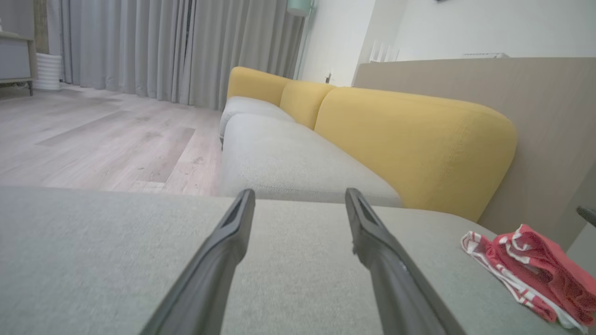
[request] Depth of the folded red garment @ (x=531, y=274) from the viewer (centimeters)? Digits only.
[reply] 32.4
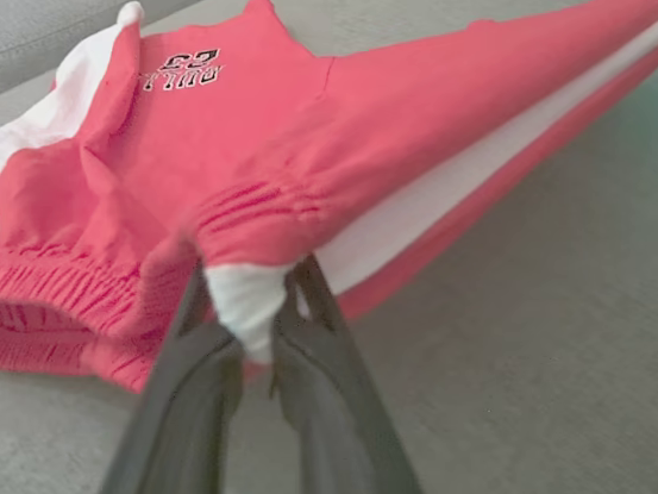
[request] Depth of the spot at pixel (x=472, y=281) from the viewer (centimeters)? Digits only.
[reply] 24.4
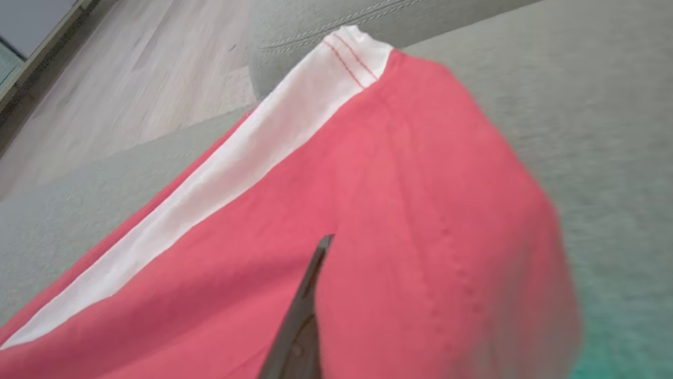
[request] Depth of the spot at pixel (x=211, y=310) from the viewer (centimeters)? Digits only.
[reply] 12.1
